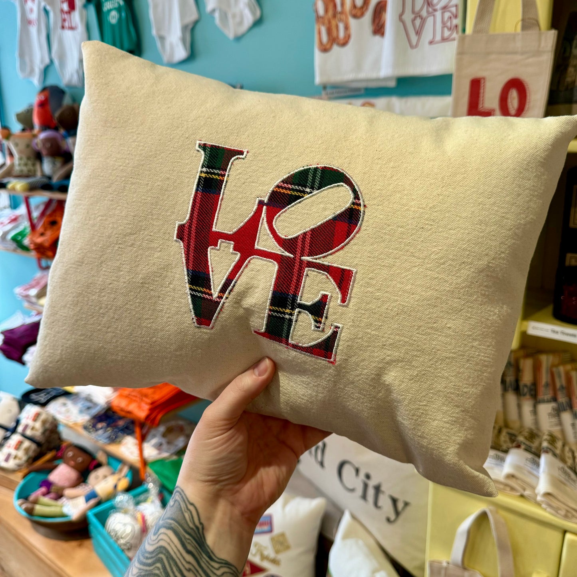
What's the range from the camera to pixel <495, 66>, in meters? 0.957 m
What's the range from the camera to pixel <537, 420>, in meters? 1.085 m
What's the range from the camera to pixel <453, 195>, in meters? 0.766 m
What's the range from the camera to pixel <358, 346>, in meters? 0.776 m
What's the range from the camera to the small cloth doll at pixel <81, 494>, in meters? 1.525 m
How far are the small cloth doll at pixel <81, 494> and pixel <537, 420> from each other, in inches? 37.4 in
